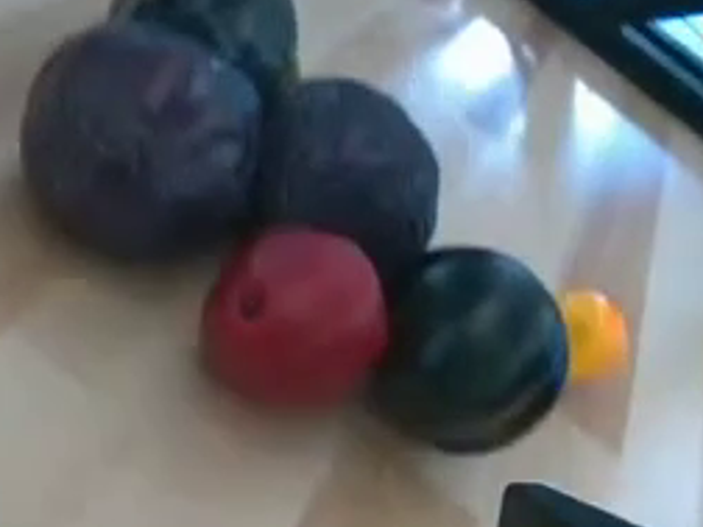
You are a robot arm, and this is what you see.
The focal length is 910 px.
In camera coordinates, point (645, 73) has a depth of 65.1 centimeters.
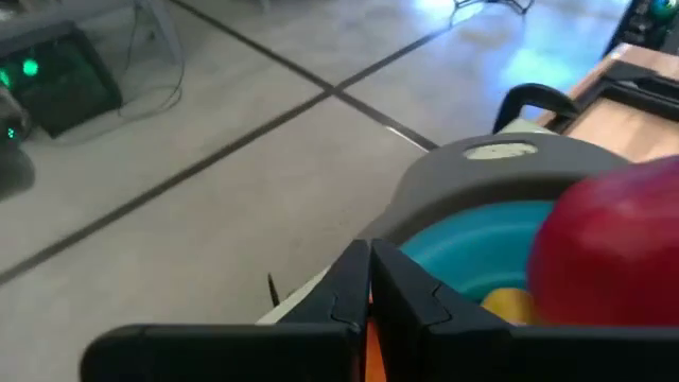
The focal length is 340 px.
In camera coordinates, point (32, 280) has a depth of 149.7 centimeters.
